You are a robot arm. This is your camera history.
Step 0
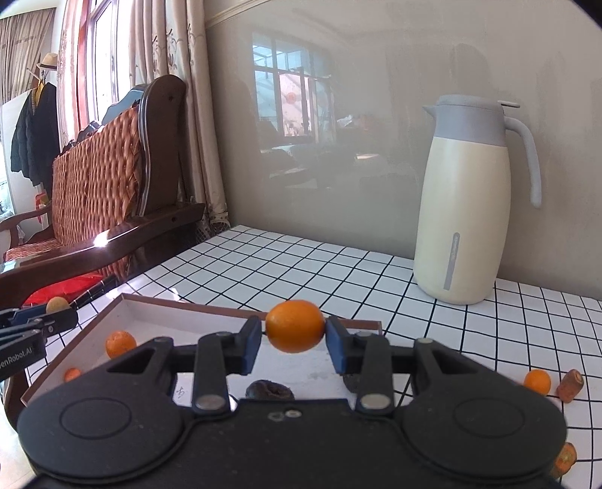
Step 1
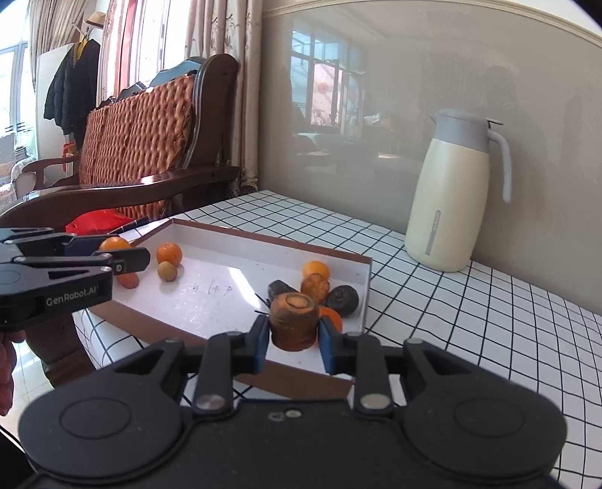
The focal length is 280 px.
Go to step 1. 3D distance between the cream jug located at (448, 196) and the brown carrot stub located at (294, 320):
0.38 m
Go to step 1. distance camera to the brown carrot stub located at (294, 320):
0.13 m
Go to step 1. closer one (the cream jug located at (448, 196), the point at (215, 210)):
the cream jug located at (448, 196)
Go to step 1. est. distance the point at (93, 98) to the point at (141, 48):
0.57 m
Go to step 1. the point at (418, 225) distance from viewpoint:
0.45 m
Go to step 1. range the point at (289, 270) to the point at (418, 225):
0.23 m
